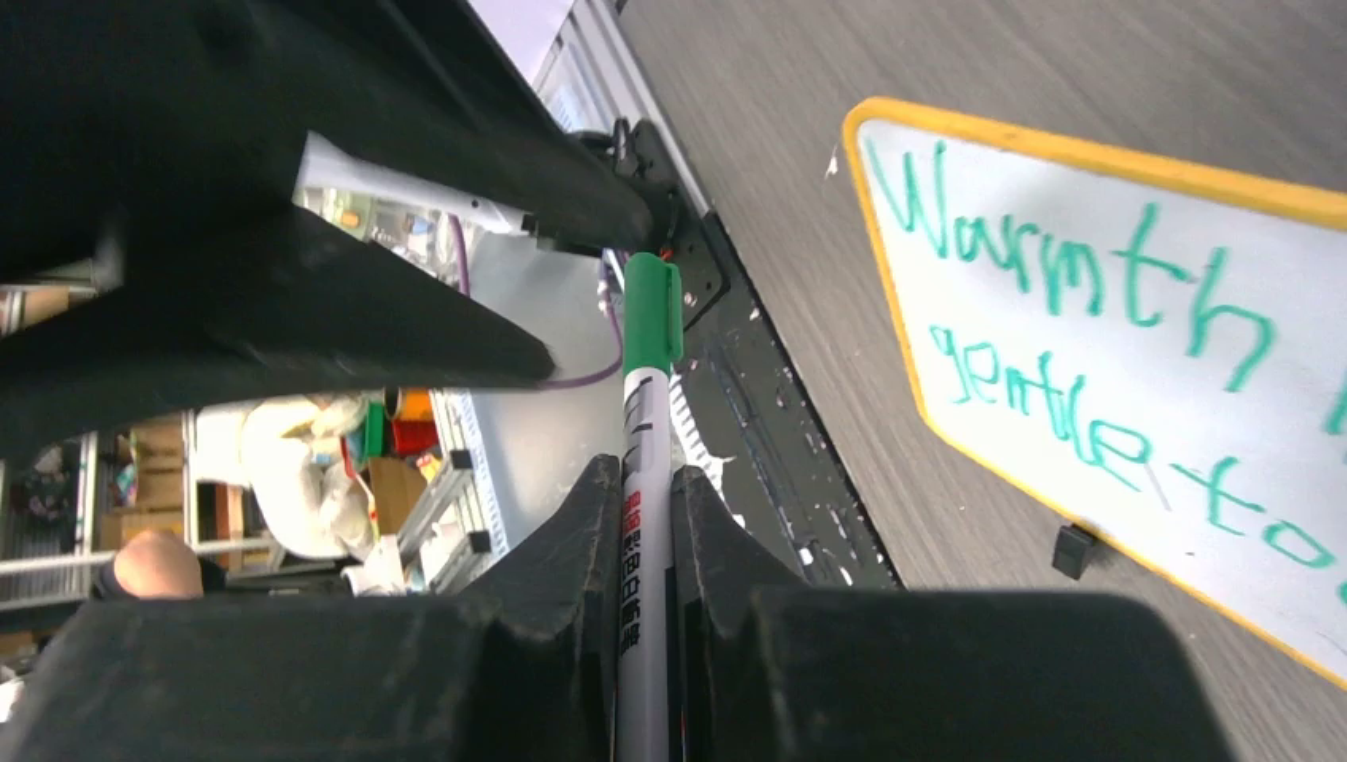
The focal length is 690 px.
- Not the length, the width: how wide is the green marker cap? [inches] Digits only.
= 0.5
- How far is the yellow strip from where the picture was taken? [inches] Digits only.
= 5.7
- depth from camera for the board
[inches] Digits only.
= 7.7
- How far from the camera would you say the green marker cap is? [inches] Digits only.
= 6.3
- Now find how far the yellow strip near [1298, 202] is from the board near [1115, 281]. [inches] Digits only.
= 2.1
